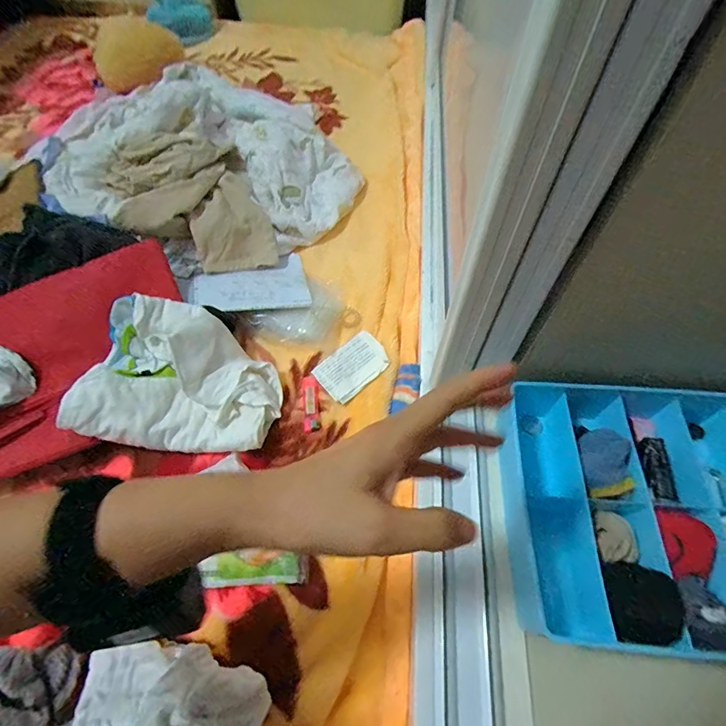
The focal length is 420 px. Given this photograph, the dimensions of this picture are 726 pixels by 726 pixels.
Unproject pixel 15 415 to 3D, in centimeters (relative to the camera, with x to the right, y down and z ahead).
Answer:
(-43.8, 6.6, 52.9)

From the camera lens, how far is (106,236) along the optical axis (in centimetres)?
61.1

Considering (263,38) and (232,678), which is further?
(263,38)

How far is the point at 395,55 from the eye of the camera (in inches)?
40.95

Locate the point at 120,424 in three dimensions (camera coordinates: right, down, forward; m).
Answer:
(-0.292, 0.074, 0.505)

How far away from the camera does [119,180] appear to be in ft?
2.19

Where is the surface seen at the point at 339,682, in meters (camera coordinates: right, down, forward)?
(-0.024, 0.322, 0.422)

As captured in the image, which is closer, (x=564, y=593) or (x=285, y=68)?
(x=564, y=593)

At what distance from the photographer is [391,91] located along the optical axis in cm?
98.1

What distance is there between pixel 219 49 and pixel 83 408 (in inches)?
37.70

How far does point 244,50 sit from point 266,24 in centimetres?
15.8

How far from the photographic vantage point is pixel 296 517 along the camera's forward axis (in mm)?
201

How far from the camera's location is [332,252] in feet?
2.36

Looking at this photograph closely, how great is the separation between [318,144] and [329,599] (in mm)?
743

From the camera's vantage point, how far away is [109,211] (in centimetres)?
61.1

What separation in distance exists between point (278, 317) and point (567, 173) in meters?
0.45

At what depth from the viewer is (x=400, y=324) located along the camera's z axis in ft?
2.05

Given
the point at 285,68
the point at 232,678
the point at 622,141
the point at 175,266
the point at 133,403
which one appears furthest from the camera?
the point at 285,68

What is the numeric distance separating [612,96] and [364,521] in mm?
247

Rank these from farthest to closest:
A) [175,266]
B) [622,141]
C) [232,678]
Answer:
[175,266] > [232,678] > [622,141]

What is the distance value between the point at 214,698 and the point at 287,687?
72 mm

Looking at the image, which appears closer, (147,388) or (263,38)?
(147,388)

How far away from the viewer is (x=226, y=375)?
0.55 m
